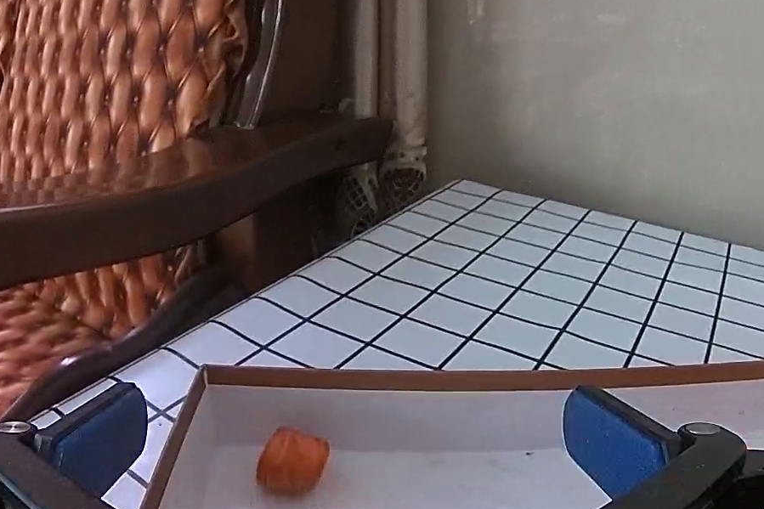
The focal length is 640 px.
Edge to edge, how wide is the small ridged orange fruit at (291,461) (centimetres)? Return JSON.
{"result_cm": 2.8}

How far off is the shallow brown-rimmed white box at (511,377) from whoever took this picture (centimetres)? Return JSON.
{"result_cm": 26.8}

